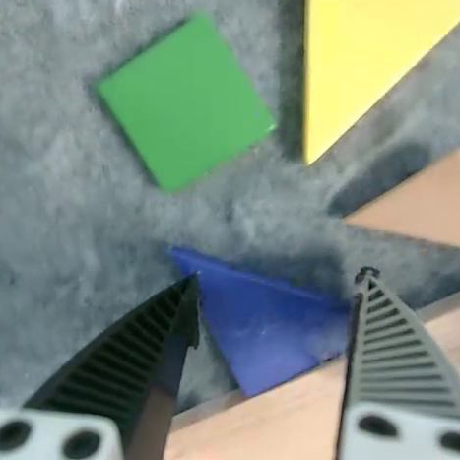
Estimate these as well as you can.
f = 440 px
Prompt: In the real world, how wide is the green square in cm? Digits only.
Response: 3.4

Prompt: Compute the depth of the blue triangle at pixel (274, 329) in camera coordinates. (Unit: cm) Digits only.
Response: 12.9

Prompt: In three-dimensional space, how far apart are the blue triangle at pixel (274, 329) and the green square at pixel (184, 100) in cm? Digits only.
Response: 6.9

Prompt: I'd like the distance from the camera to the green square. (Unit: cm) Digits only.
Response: 11.8

